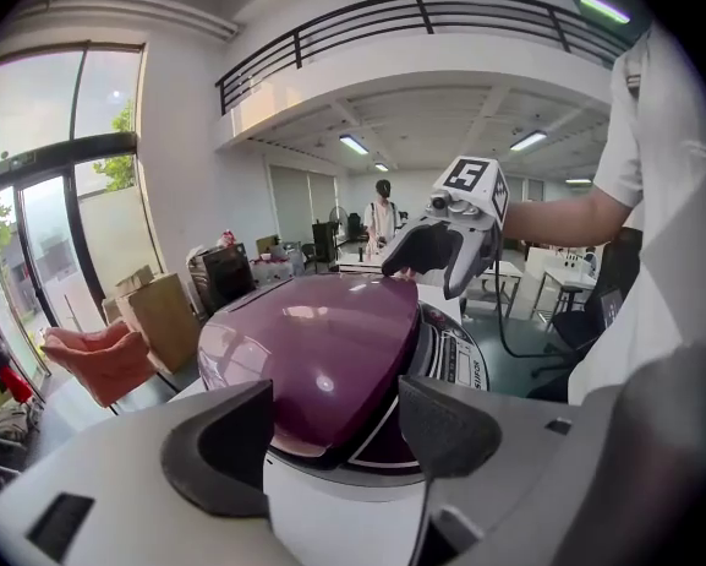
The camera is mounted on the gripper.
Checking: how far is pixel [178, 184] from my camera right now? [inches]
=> I'd say 69.4 in.
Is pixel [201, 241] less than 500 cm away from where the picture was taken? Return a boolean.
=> True
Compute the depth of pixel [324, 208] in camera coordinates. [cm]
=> Around 577.8 cm.
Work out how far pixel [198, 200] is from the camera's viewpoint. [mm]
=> The camera is 2119 mm from pixel [198, 200].
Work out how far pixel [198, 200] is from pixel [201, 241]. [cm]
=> Close to 64.8 cm.
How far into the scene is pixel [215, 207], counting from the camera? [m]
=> It's roughly 2.416 m from the lens.
